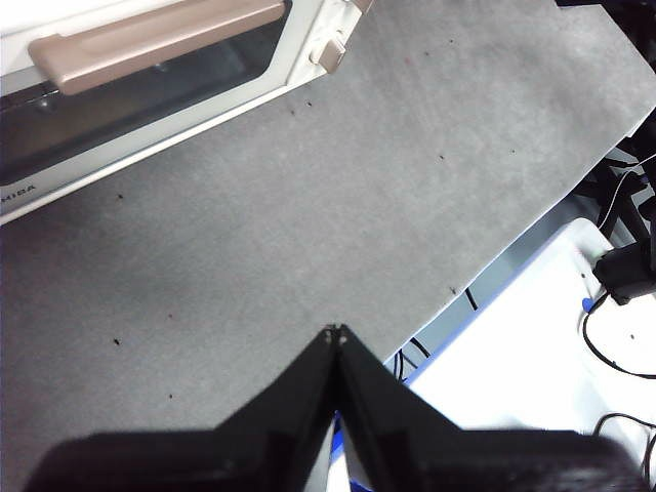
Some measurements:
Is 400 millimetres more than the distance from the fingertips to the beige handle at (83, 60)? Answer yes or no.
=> yes
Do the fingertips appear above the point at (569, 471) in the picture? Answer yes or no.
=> yes
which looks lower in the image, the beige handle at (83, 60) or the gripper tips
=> the gripper tips
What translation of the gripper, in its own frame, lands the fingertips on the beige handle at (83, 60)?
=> 117 millimetres to the left, 76 millimetres up, 127 millimetres forward
